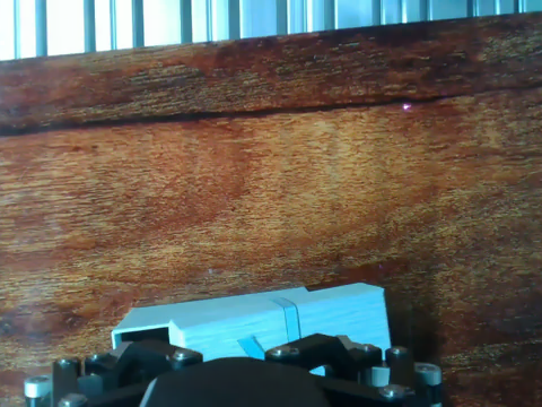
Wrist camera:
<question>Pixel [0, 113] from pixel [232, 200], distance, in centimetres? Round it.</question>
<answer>20 centimeters</answer>
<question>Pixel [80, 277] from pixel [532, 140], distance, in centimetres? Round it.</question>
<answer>39 centimeters</answer>
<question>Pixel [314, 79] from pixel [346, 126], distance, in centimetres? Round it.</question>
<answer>5 centimeters</answer>
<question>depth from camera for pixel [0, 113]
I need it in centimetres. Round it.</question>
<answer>41 centimeters</answer>
